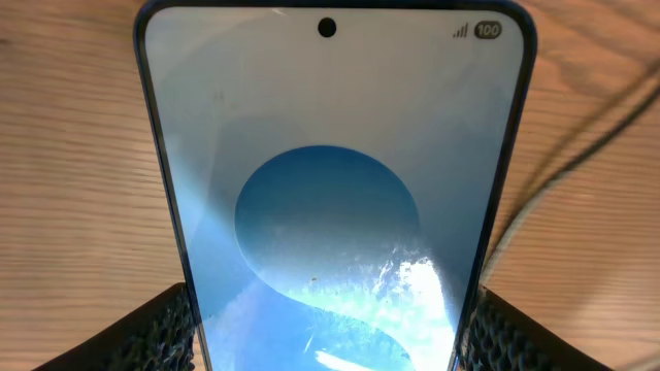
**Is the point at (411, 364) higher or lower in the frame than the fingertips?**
lower

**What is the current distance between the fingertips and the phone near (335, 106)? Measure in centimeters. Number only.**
5.8

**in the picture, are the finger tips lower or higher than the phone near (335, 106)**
lower

